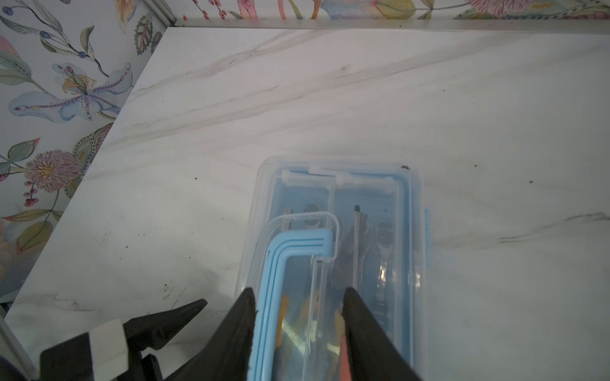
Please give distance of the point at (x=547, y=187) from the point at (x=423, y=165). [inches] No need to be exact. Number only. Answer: 5
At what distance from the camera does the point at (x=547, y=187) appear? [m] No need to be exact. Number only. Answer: 0.23
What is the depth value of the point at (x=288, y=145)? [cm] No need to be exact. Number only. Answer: 35
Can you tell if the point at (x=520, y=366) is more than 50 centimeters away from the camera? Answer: no
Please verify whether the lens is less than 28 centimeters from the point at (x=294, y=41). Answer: no
